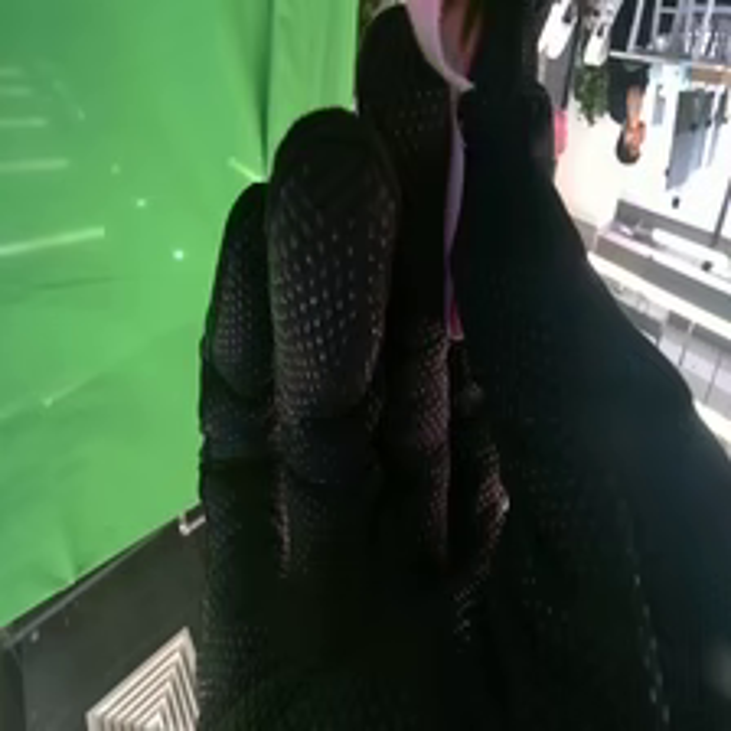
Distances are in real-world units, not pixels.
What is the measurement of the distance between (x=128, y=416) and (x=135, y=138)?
46.1 centimetres

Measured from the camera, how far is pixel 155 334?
1.088 meters

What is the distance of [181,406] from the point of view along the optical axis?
1208 mm

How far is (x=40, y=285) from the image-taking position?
2.888 ft

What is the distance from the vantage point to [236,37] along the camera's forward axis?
1028 mm

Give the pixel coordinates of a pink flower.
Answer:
(435, 40)

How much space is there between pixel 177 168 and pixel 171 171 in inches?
0.71

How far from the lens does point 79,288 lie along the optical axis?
932 millimetres

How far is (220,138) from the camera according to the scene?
1066mm

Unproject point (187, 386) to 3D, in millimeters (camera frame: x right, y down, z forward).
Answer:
(-596, 43, 1207)

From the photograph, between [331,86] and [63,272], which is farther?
[331,86]

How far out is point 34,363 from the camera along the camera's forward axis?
913 millimetres

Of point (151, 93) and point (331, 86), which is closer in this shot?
point (151, 93)

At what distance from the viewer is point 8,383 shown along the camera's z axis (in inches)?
34.98

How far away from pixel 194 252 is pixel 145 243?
0.431 ft

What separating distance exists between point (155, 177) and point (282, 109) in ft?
1.307

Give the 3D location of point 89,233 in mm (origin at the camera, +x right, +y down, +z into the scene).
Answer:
(-700, -183, 915)
